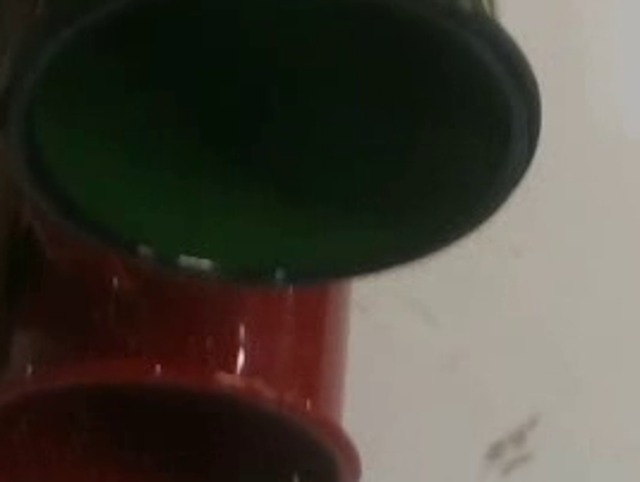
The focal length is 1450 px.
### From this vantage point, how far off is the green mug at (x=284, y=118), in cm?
Looks like 29.7 cm.

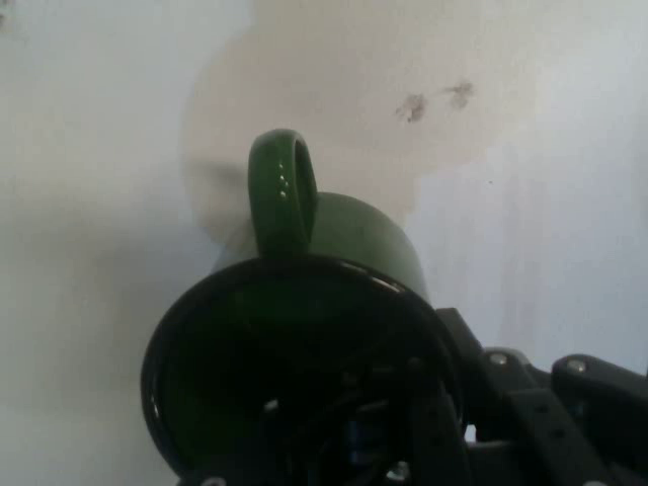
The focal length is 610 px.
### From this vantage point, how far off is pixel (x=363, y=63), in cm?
Looks like 26.4 cm.

